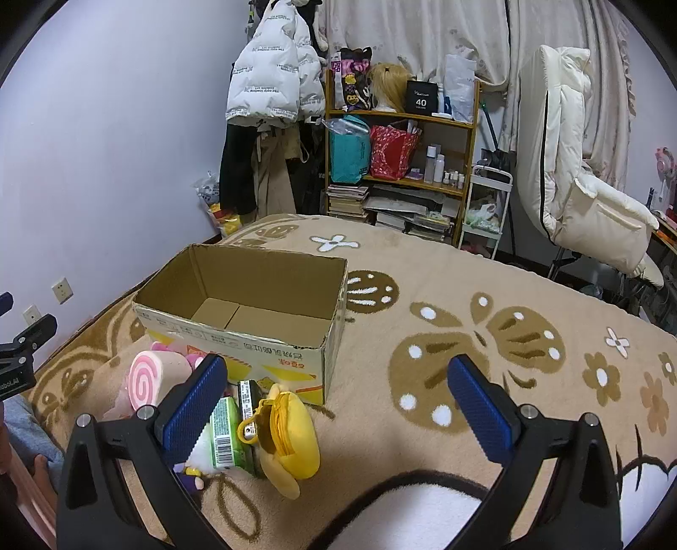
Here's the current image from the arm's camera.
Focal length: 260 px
Query: Can you tell how far the blanket at 466,296 is from the camera (inches)?
Result: 17.3 inches
Query: What distance separates the spot at 296,98 from the camera (inches)?
Result: 33.2 inches
Query: I'm trying to tell which is farther from the camera, the spot at 250,100 or the spot at 230,430.
Result: the spot at 250,100
Query: Depth reading at the spot at 120,340 (inches)?
Result: 13.0 inches
Query: Which is closest to the camera between the spot at 157,205 and the spot at 294,232?
Result: the spot at 294,232
